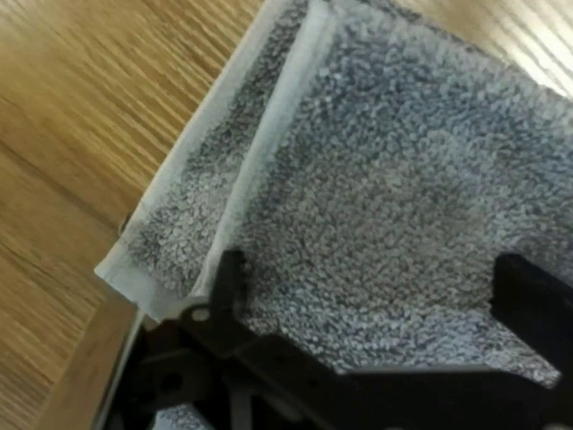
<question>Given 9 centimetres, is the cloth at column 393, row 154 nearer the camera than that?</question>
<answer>No.</answer>
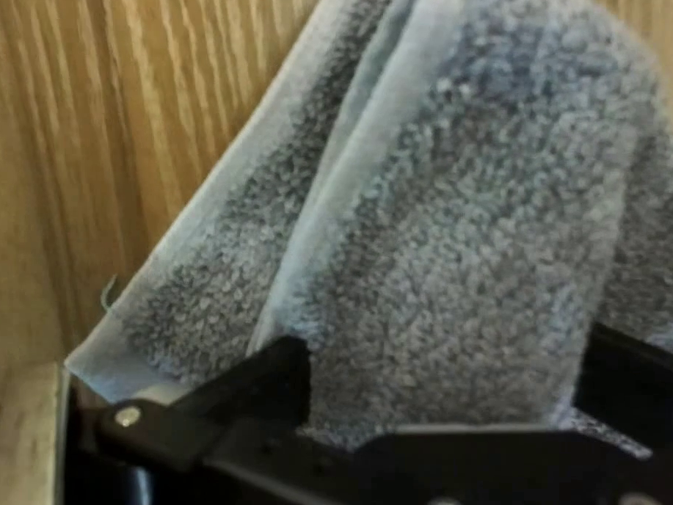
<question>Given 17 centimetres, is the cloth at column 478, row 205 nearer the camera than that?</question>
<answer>Yes.</answer>
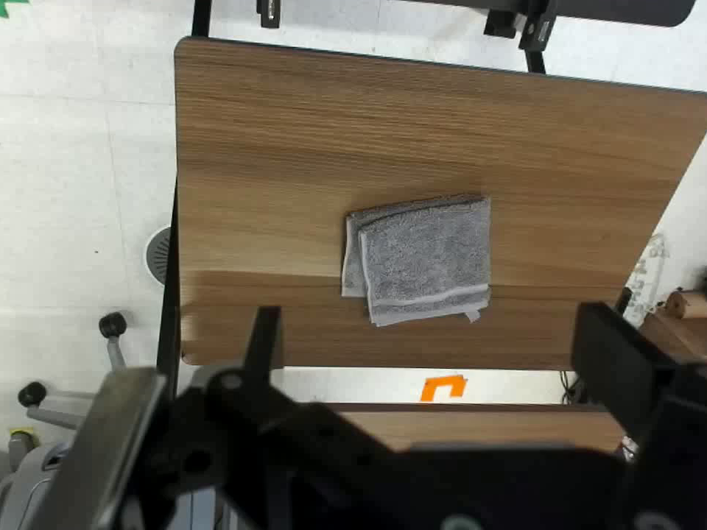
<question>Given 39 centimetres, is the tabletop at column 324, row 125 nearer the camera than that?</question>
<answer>No.</answer>
